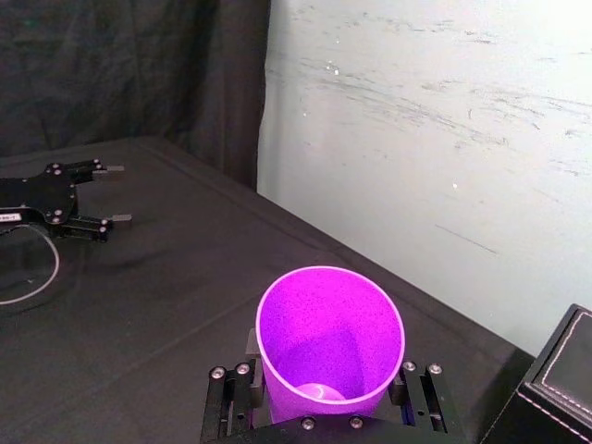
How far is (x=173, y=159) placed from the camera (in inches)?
29.82

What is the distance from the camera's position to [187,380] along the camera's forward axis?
1.083ft

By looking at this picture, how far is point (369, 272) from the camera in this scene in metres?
0.487

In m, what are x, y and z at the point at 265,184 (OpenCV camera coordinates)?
(-0.104, -0.129, 1.091)

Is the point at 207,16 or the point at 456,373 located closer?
the point at 456,373

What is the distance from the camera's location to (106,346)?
0.353 metres

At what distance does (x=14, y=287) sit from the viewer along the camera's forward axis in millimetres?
407

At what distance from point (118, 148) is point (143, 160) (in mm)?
93

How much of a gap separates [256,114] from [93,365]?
65.2 centimetres

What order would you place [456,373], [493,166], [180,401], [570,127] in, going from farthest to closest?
[493,166], [570,127], [456,373], [180,401]

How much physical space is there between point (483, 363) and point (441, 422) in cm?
28.1

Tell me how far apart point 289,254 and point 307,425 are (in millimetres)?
391

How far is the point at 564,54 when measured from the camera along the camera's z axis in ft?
1.610

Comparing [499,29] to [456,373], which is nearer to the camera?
[456,373]

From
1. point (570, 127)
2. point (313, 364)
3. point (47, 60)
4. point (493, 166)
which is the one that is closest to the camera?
point (313, 364)

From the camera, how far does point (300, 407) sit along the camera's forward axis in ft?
0.450

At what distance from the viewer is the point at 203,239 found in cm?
52.3

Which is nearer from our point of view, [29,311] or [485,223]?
[29,311]

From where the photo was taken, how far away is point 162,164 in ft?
2.408

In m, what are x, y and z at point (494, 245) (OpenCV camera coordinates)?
(0.343, 0.031, 0.639)

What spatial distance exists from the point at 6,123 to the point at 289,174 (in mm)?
612

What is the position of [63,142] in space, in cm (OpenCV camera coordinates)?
(-48.9, -17.6, 74.7)

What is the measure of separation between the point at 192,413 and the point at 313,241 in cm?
29.2
